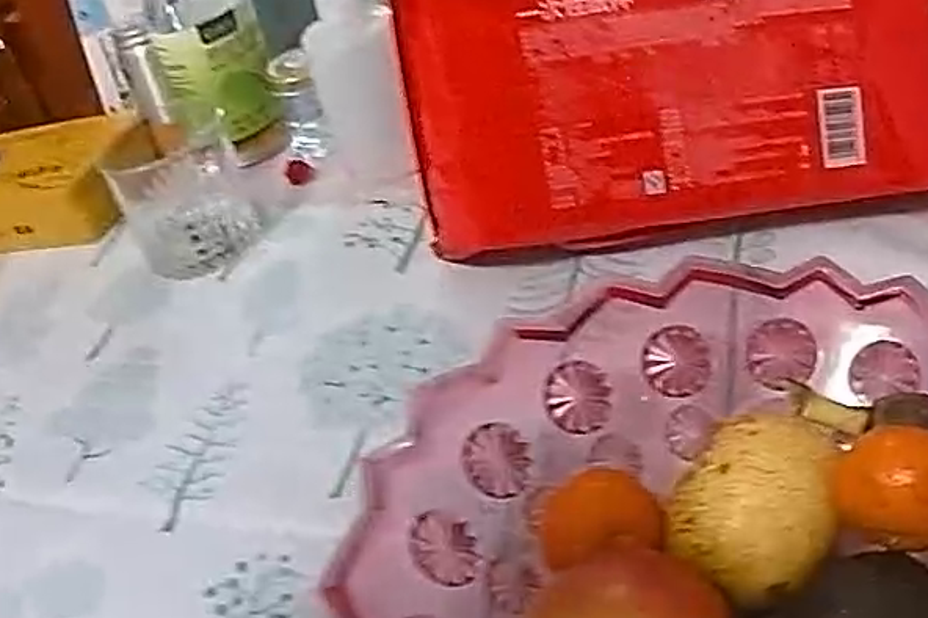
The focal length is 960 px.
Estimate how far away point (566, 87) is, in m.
0.447
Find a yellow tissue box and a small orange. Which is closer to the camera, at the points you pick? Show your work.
Yellow tissue box: at (30, 187), depth ≈ 58.3 cm
Small orange: at (902, 485), depth ≈ 29.0 cm
Compare the depths: 29.0 < 58.3
Closer: small orange
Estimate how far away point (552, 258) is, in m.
0.515
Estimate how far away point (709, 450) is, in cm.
33.1
